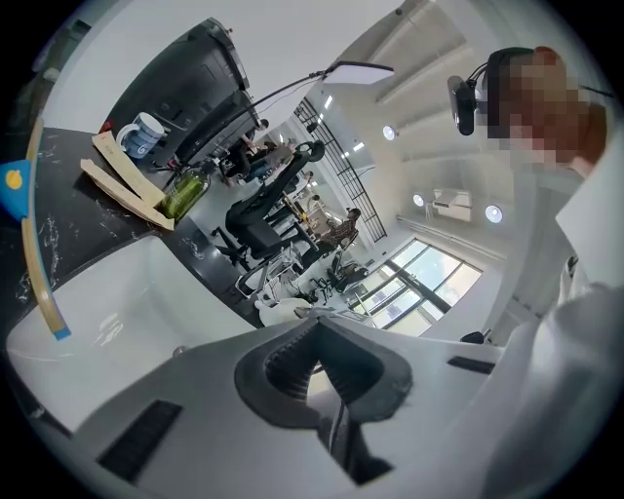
Checking: how far is the point at x=285, y=117 from my camera right now? Tell me briefly.
8.8 feet.
How far is the point at x=385, y=146 from me, looking through this camera? Answer in a sentence.
I'd estimate 14.6 feet.
Depth of the green bottle @ x=181, y=195 from the viewer? Answer in a sentence.
It's about 0.8 feet away.
